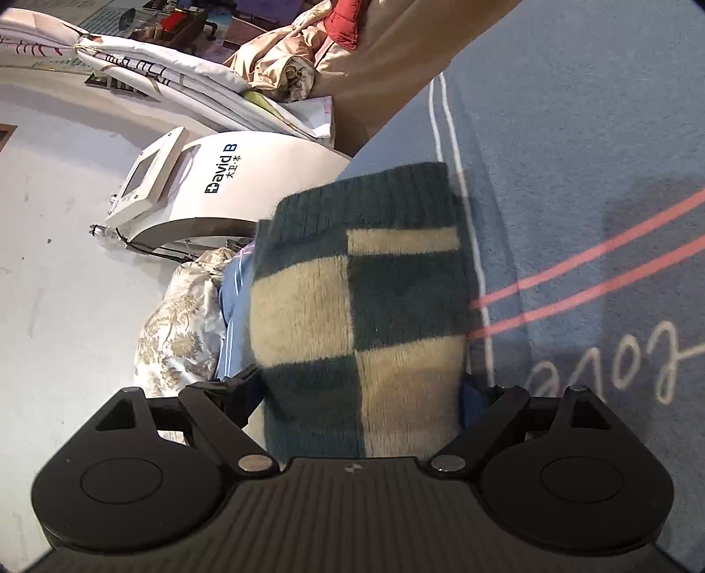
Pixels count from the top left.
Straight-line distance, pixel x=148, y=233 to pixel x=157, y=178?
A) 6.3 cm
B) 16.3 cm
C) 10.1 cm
B)
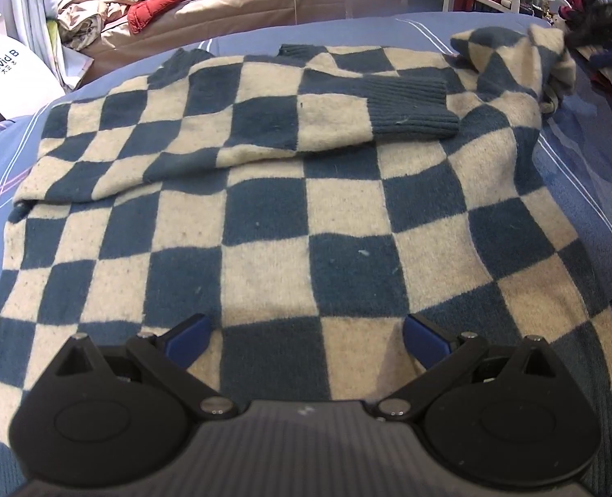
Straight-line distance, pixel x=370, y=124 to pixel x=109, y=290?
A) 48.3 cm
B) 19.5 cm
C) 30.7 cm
B)
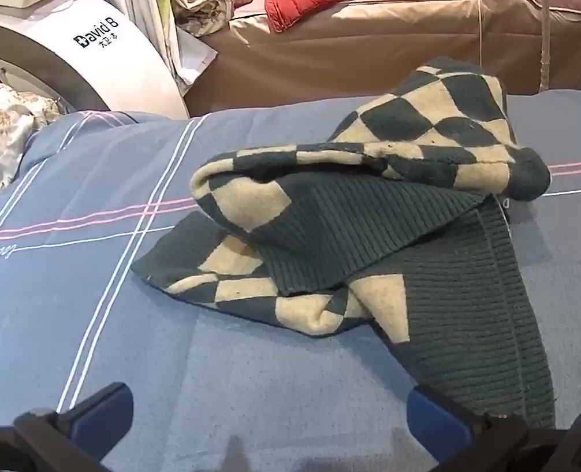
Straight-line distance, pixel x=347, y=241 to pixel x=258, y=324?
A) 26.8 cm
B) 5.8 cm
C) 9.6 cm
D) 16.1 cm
C)
